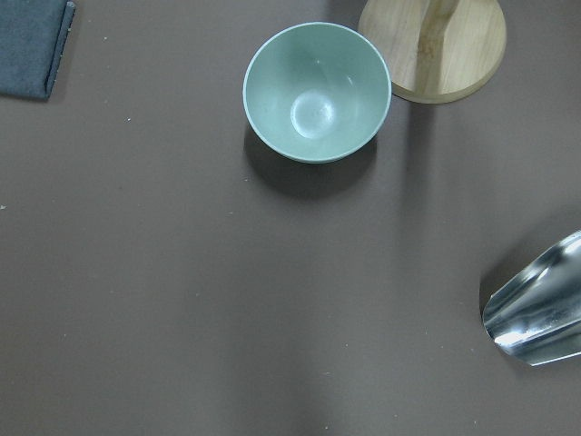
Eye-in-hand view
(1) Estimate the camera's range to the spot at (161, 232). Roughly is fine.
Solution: 43 cm
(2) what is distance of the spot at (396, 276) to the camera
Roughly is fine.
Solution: 40 cm
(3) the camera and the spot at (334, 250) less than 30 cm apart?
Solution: No
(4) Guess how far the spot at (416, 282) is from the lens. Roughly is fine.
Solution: 40 cm
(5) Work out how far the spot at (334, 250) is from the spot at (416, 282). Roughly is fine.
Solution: 8 cm
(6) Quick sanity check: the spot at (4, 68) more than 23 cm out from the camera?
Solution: Yes
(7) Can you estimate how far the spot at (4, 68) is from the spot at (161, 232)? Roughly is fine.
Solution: 26 cm
